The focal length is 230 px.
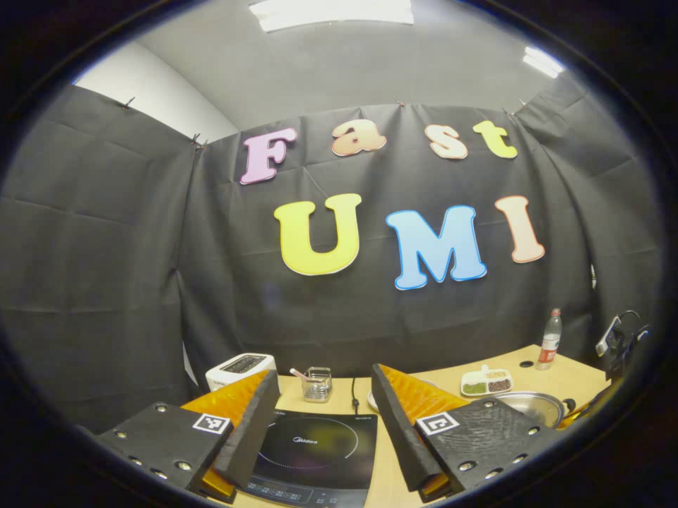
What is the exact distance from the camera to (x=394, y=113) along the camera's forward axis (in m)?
0.95

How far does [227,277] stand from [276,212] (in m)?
0.38

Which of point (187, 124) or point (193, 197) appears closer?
point (193, 197)

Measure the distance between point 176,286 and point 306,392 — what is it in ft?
2.50

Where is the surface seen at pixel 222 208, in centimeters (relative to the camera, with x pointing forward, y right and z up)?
(94.9, -54.6, 24.9)

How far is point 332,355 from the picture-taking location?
31.25 inches

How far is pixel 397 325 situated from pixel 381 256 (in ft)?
0.99

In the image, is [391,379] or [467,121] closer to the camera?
[391,379]

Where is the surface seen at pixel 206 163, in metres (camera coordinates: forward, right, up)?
(1.036, -0.748, 0.599)

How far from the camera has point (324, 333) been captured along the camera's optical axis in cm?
81.1

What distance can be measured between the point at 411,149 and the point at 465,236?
1.648 ft

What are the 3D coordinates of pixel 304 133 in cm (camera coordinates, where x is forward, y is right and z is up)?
(100.4, -17.1, 70.7)

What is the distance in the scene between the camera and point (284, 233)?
886 millimetres

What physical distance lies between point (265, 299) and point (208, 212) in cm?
54.7

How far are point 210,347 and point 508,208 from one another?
58.99 inches

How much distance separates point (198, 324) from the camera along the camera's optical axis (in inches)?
32.39

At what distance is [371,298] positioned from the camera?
0.81 meters

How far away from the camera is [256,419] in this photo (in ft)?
0.27

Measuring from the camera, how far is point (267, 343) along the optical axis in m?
0.82

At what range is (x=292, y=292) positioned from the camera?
84.4 centimetres

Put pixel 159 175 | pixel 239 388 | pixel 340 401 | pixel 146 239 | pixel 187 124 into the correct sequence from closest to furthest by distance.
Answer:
pixel 239 388
pixel 340 401
pixel 146 239
pixel 159 175
pixel 187 124

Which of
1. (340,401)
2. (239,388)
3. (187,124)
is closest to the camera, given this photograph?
(239,388)

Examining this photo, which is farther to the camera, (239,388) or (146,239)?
(146,239)
